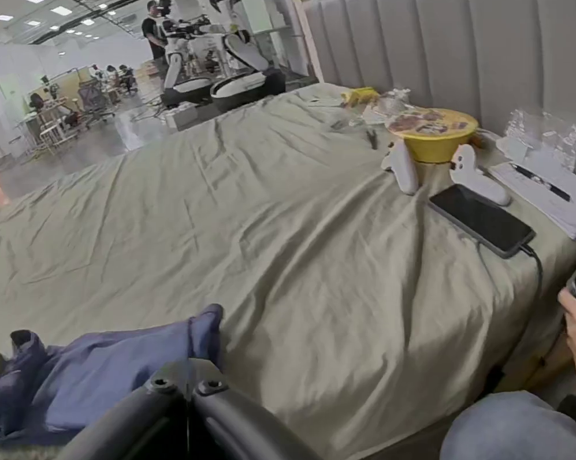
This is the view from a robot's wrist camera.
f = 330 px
Let me know the depth of the spot at (299, 423). Reply in plain English. 28.3 cm from the camera.
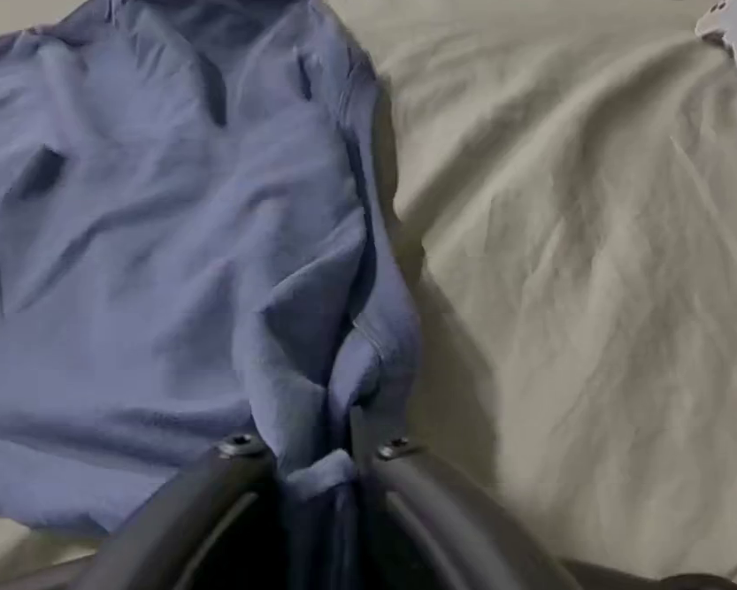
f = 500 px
Let me know the depth of the spot at (161, 230). Reply in plain English. 19.1 cm from the camera.
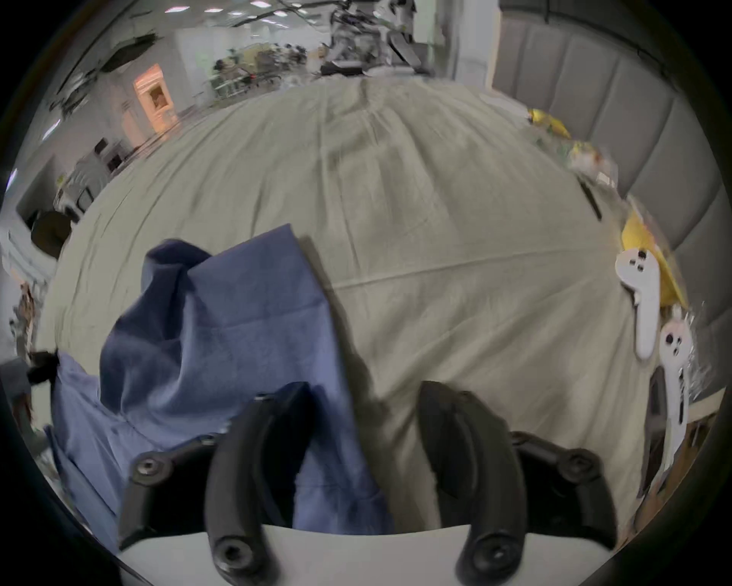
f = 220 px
Let me know the depth of the spot at (549, 289). Reply in plain English. 12.6 cm from the camera.
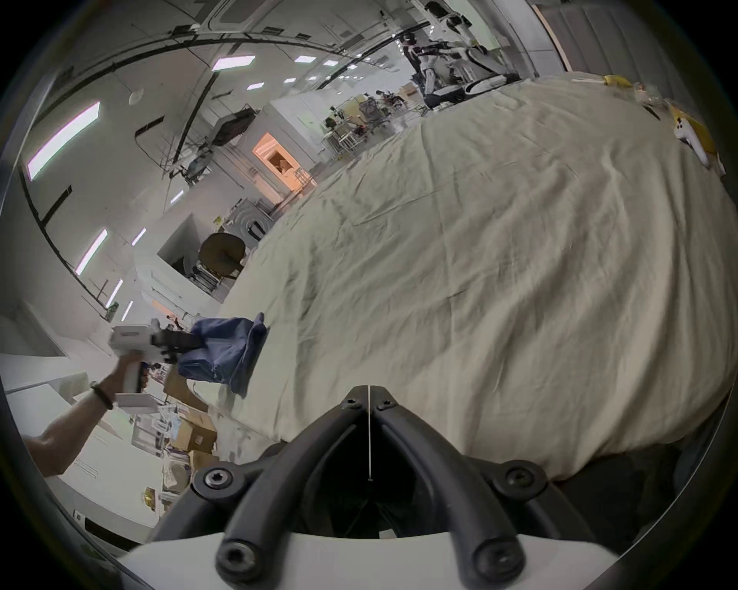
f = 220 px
Let me know the depth of the spot at (554, 259). Reply in plain English. 14.5 cm from the camera.
